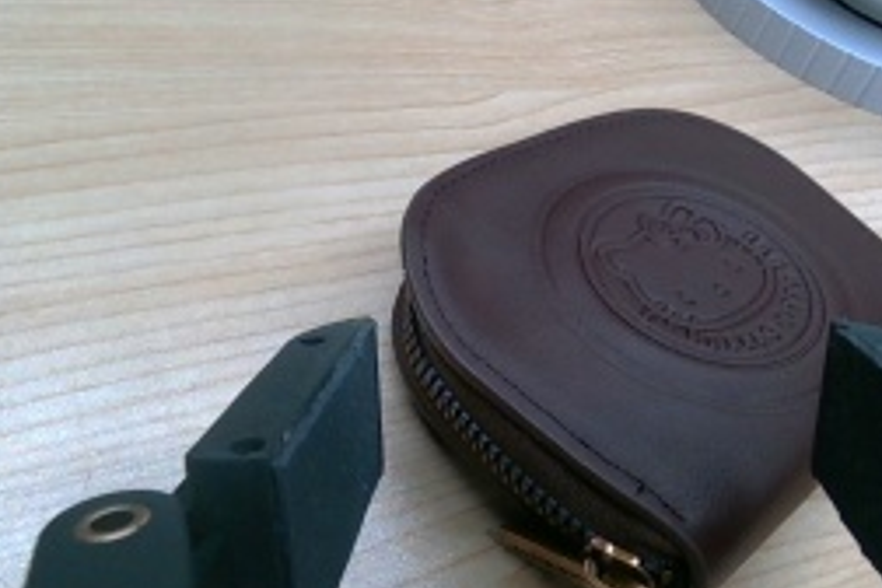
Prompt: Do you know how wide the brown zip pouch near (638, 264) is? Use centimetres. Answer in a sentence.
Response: From the image, the width of the brown zip pouch near (638, 264) is estimated at 8.4 centimetres.

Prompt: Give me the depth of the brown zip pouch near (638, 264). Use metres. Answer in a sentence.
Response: The brown zip pouch near (638, 264) has a depth from the camera of 0.143 metres.

